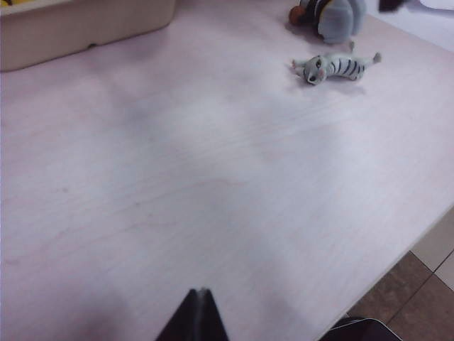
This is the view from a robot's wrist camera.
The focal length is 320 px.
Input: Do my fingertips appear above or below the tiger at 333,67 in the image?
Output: The fingertips appear below the tiger at 333,67 in the image.
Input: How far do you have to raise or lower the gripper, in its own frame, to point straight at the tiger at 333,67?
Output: 0.032 m up.
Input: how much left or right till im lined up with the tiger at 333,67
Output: For the tiger at 333,67: 0.079 m to the right.
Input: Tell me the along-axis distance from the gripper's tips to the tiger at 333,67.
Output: The tiger at 333,67 is 0.174 m ahead.
